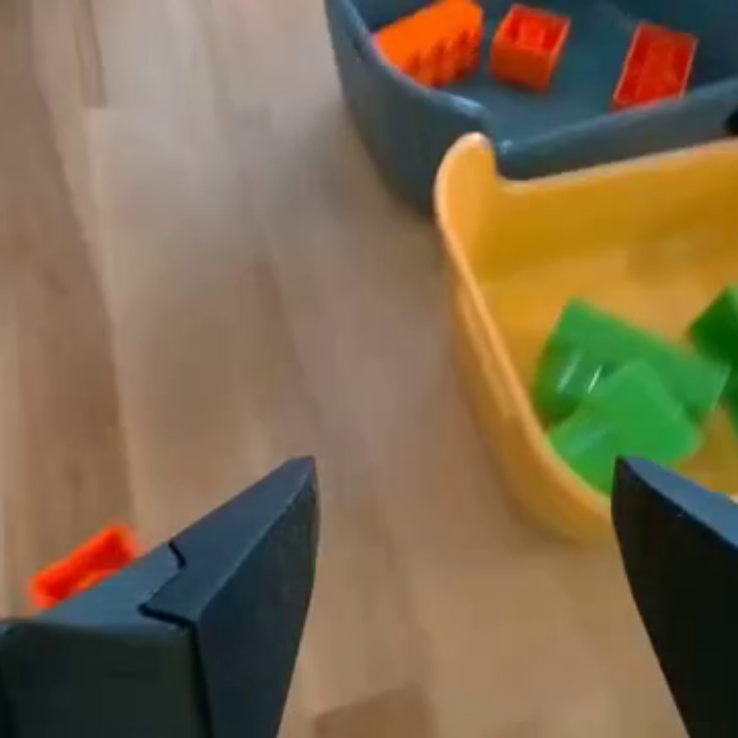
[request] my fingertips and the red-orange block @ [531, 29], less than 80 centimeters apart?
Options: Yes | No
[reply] Yes
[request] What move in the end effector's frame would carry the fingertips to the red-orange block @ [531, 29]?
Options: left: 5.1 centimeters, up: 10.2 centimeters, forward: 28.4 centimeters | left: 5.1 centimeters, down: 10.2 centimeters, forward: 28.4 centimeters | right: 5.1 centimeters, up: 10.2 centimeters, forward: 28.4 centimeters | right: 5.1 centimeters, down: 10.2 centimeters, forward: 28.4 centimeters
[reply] right: 5.1 centimeters, up: 10.2 centimeters, forward: 28.4 centimeters
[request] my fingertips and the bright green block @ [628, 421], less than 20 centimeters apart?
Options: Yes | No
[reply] Yes
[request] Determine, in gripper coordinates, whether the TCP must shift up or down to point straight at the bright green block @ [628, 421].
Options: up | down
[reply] down
